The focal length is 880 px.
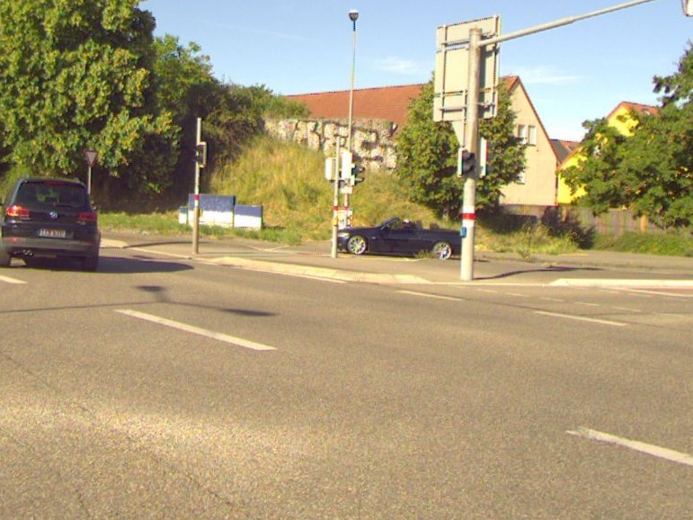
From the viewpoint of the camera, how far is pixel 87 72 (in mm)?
35709

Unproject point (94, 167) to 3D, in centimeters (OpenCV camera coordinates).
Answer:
(-1239, -432, 4209)

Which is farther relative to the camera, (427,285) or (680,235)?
(680,235)

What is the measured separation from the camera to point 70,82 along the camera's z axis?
1391 inches

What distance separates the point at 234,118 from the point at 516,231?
47.1ft

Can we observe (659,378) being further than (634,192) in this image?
No

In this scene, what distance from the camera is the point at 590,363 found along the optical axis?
9.71 metres

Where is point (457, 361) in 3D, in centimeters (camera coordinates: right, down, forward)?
(106, 95, 919)

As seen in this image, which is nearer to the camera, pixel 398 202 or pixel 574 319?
pixel 574 319

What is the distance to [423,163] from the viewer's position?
3655 cm

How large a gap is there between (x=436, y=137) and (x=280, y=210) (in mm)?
7273

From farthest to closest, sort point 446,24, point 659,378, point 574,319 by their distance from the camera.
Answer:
point 446,24 > point 574,319 > point 659,378

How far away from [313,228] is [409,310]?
24008 millimetres

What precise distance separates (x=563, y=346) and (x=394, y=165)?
2873 cm

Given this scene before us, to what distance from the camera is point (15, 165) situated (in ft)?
143

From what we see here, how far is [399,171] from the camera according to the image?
39.2 metres

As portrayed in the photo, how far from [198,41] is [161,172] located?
1428 centimetres

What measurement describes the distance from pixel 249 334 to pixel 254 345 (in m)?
0.62

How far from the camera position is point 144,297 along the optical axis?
477 inches

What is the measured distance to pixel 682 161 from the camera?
46.2m

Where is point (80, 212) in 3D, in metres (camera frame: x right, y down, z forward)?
(-4.59, -0.75, 14.78)

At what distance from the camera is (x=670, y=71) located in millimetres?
43646

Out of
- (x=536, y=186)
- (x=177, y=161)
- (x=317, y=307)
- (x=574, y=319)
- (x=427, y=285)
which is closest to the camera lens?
(x=317, y=307)
